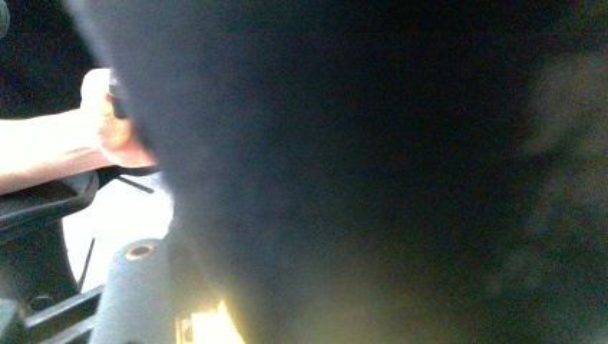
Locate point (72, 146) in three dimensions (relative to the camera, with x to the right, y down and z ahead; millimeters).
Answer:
(-217, -23, 290)

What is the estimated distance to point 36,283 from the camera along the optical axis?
0.370m

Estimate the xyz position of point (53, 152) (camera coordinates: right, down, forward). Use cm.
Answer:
(-23.9, -1.8, 29.6)

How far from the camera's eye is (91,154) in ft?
0.962

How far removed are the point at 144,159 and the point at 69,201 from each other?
0.493ft

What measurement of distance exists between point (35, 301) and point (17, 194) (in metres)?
0.141

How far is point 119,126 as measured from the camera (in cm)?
21.9

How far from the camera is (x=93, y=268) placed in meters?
1.279

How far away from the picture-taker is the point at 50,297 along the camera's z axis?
1.265ft

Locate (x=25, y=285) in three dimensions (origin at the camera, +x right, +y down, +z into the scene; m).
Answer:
(-0.327, 0.134, 0.364)

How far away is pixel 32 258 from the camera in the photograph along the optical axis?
35.6cm

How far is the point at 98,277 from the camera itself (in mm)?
1237

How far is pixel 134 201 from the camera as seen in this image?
1.612 meters

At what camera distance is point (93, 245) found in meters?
1.389
